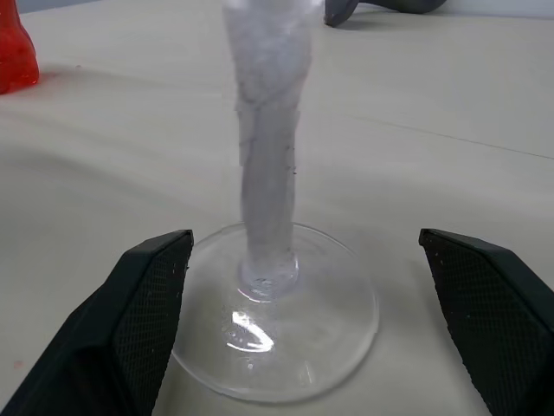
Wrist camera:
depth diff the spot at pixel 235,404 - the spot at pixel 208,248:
-4.2 centimeters
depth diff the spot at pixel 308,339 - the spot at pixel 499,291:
3.4 centimeters
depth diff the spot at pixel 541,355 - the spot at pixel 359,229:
-7.3 centimeters
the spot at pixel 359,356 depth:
9.8 centimeters
